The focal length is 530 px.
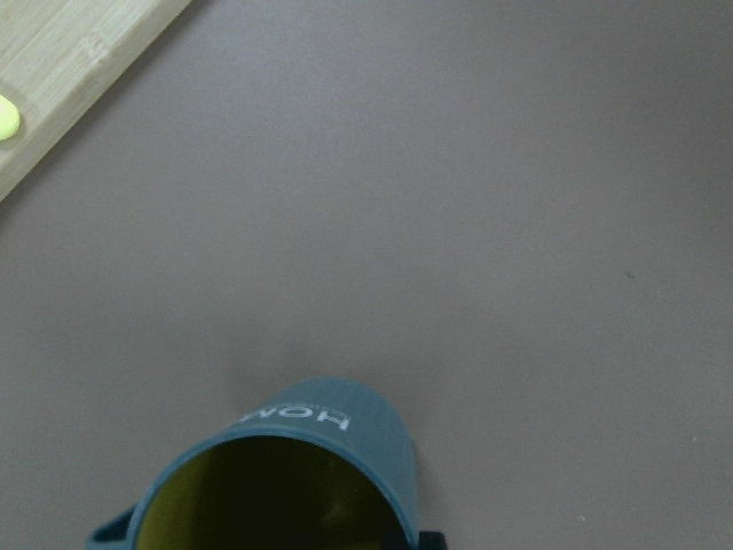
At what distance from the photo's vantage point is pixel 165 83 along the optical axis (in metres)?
0.29

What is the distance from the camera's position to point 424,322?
0.855 ft

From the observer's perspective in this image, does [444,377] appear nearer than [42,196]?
Yes

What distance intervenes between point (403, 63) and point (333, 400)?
17.5 cm

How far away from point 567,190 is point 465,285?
69mm

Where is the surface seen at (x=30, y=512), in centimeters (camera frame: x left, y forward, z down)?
(17.3, 27.0, 12.3)

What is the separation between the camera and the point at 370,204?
0.886ft

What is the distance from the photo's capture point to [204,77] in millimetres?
287

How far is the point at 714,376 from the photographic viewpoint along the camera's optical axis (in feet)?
0.80

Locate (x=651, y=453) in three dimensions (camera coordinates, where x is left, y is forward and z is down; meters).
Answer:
(-0.130, 0.243, 0.083)

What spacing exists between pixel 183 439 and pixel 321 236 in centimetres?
12.3

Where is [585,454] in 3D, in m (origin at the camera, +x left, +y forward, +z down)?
(-0.101, 0.246, 0.084)

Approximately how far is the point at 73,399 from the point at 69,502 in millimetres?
52

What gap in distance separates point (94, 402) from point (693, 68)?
1.135 ft

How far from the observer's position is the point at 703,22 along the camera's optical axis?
26.3 cm

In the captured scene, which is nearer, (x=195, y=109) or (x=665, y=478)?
(x=665, y=478)

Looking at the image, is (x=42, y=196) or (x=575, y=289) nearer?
(x=575, y=289)

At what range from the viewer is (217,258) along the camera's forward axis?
0.28 m

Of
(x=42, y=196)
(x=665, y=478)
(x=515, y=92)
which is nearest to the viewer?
(x=665, y=478)

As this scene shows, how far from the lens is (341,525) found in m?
0.24

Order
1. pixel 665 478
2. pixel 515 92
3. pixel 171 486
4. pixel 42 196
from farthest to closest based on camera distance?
pixel 42 196 > pixel 515 92 > pixel 665 478 > pixel 171 486

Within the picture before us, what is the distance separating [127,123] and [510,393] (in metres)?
0.24

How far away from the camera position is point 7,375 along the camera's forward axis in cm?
28.0
